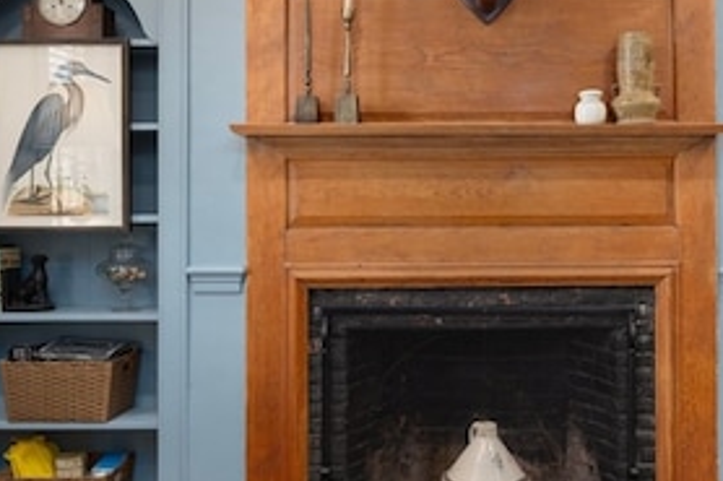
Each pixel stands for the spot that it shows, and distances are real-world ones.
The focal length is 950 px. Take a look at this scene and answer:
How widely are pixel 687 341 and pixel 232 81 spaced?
1.78m

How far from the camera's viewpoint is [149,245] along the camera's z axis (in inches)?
142

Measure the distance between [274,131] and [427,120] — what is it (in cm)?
52

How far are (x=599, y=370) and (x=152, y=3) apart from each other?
2.01m

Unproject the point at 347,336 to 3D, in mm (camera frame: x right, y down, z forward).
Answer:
(-40, 326, 3286)

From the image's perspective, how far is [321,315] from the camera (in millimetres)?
3262

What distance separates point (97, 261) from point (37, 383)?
48cm

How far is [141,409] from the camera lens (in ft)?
11.7

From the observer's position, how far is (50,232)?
364 cm

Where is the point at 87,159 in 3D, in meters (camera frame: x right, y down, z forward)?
(-0.93, -0.28, 3.42)

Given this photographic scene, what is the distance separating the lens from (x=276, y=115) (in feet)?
10.7

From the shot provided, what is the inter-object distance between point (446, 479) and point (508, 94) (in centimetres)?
128

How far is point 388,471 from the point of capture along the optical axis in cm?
340

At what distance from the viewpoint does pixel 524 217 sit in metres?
3.17

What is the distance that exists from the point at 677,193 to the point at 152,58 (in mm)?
1949

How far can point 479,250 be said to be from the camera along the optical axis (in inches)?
125

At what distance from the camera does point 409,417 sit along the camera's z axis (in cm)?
340

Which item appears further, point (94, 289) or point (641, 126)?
point (94, 289)

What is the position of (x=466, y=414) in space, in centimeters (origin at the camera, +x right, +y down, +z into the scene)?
(38, 62, 337)

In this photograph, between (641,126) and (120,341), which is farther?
(120,341)
